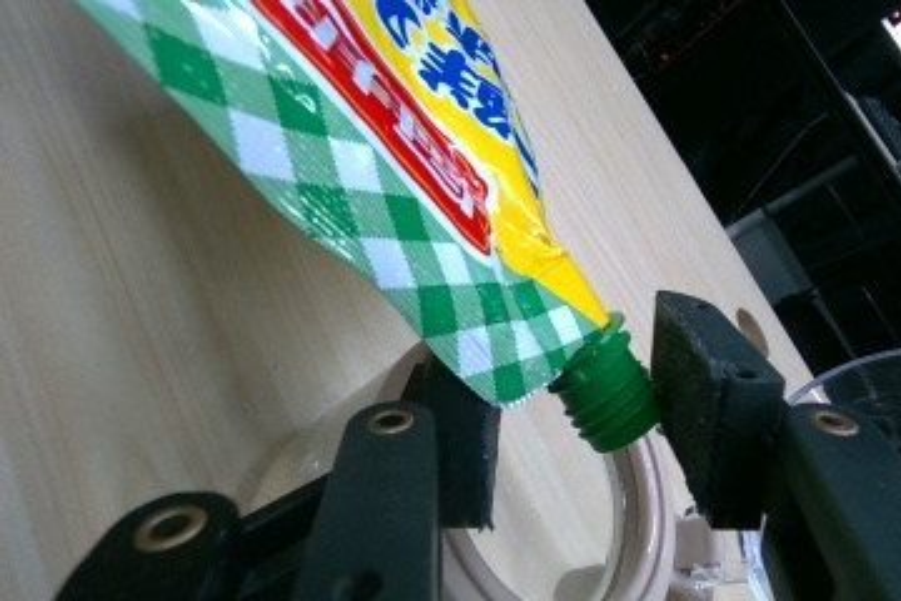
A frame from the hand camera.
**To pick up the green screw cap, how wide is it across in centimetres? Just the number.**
1.7

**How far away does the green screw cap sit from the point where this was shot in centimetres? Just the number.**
9.5

